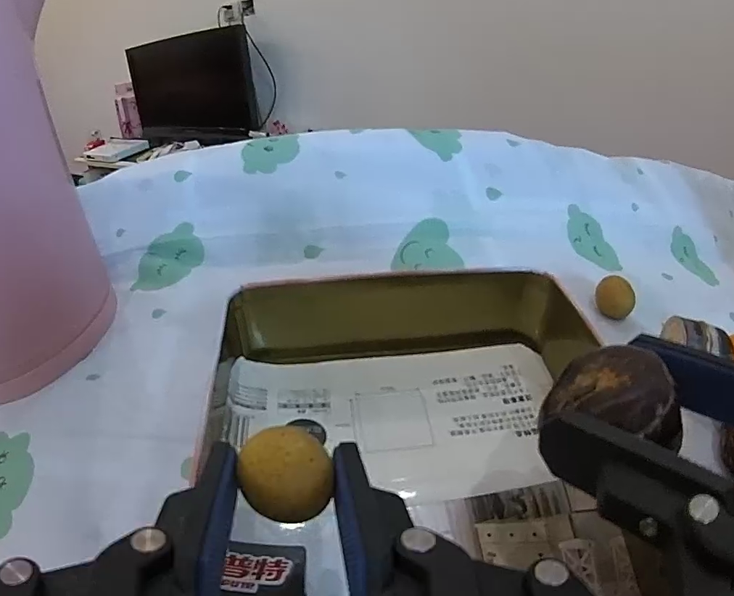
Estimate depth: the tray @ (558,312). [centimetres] 18.4 centimetres
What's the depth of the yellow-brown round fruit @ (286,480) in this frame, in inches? 3.9 inches
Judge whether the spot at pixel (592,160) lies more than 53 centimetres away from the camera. No
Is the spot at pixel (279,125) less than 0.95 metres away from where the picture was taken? No
